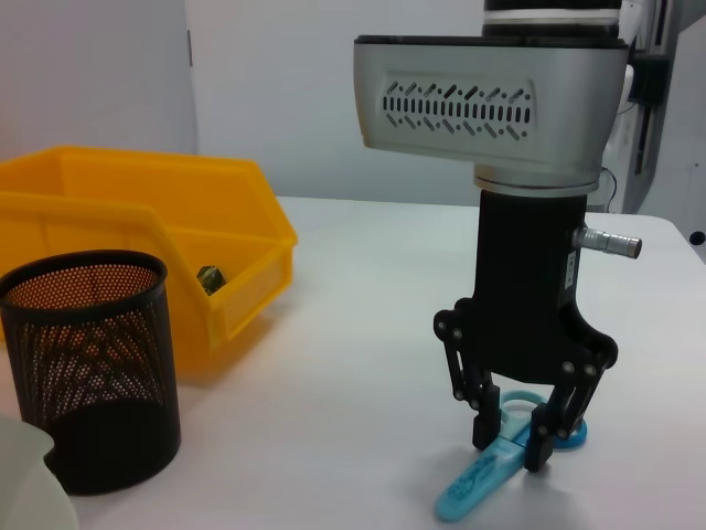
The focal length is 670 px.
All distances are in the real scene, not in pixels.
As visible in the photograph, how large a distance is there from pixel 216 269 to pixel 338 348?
0.391ft

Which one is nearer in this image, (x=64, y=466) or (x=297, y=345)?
(x=64, y=466)

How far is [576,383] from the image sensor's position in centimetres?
30.1

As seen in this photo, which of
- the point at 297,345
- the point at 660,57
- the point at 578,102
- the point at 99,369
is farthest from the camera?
the point at 660,57

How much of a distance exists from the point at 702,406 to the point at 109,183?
1.519 feet

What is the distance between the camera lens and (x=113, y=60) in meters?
0.691

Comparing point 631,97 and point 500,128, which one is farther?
point 631,97

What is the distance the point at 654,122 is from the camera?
199.6cm

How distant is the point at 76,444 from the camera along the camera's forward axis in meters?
0.333

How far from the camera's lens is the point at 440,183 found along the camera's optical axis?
36.22 inches

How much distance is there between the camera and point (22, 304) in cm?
35.3

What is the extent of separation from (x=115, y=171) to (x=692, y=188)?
6.422 ft

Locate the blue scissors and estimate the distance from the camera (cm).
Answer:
[487, 477], 34.4 cm

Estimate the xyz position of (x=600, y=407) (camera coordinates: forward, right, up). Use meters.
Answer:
(0.418, 0.157, -0.087)

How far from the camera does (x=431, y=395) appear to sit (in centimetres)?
43.1

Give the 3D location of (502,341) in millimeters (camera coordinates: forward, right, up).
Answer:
(310, 72, -34)

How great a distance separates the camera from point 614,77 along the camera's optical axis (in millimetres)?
237

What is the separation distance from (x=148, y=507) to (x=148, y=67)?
561 mm
